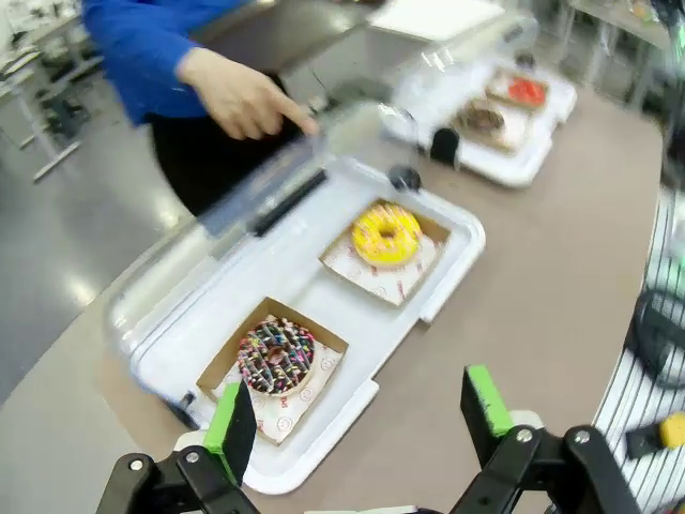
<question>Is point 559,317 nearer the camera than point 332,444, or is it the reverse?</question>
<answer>point 332,444</answer>
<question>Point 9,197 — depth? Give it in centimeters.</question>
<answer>225.4</answer>
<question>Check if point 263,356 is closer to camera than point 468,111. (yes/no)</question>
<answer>yes</answer>
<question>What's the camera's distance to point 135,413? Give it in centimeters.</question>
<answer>44.7</answer>
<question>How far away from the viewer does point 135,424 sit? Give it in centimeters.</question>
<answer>43.8</answer>
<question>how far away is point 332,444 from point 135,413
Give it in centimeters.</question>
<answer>27.6</answer>
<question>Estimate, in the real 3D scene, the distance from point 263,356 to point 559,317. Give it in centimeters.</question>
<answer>39.0</answer>
